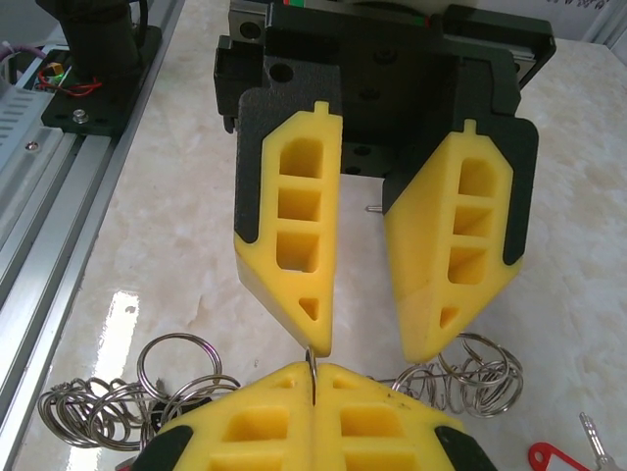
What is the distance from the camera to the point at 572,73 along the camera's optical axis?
0.587 metres

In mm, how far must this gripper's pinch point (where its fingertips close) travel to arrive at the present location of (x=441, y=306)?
39

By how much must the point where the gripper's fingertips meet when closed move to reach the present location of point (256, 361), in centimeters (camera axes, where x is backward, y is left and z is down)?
(-16.3, 3.9, 4.6)

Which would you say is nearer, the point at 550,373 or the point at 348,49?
the point at 348,49

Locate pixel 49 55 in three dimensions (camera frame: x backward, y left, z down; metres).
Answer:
(-0.420, 0.291, -0.203)

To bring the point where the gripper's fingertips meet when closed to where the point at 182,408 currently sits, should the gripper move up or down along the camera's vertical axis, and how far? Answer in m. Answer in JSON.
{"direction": "down", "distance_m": 0.055}

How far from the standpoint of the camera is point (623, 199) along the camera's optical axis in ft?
1.370

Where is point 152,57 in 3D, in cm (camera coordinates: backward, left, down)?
(-44.1, 18.6, -21.0)

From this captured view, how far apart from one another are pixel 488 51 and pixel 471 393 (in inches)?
9.06

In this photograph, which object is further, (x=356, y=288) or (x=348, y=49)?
(x=356, y=288)

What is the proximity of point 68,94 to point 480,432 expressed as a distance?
456 mm

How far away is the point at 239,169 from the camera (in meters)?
0.095

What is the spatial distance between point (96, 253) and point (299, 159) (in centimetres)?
24.3

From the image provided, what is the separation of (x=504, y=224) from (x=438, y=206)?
0.060 feet

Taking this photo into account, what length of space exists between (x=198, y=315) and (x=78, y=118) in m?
0.228

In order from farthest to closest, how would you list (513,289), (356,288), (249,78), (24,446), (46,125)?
(46,125) > (513,289) > (356,288) > (24,446) > (249,78)

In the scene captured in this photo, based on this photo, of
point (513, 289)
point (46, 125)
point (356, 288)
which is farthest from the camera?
point (46, 125)

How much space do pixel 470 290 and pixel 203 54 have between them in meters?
0.468

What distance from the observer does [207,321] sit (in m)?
0.267

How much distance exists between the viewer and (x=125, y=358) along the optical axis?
244 millimetres

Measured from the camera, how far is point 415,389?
260mm

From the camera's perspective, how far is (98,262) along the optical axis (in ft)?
0.922

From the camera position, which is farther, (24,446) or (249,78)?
(24,446)

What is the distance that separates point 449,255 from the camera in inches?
4.06

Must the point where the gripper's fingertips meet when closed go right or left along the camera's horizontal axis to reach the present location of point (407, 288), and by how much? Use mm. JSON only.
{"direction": "right", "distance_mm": 29}

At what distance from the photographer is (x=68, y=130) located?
1.167 ft

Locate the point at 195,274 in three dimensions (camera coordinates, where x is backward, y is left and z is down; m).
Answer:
(-0.287, 0.088, 0.026)
